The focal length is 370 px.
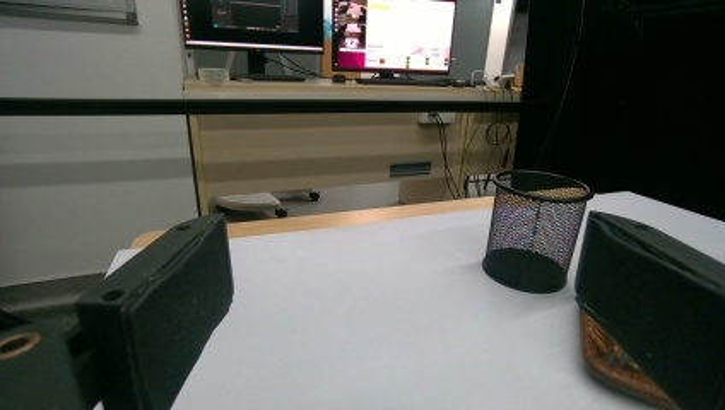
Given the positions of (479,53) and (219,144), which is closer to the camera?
(219,144)

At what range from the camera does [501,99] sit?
1696 millimetres

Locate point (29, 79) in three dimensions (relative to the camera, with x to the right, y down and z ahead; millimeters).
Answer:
(-985, -371, 1089)

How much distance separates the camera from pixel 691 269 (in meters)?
0.064

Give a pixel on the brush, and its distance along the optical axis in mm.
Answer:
(614, 363), 254 mm

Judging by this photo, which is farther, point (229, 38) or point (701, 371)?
point (229, 38)

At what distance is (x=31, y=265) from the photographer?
1.256 metres

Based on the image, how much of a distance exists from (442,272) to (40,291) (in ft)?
5.024

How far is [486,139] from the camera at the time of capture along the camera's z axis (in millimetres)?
1777

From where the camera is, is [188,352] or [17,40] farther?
[17,40]

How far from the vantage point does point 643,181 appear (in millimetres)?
1395

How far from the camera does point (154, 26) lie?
1.154 meters

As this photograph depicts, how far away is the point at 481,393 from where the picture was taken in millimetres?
239

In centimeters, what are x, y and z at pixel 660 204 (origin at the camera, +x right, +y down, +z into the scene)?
(49.4, -0.1, 61.2)

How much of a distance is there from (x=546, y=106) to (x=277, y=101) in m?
1.038

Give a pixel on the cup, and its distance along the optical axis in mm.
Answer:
(534,231), 334 mm

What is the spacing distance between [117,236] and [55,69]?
565 millimetres

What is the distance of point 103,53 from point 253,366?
127.5 cm

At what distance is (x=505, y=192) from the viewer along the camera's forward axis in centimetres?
34.2
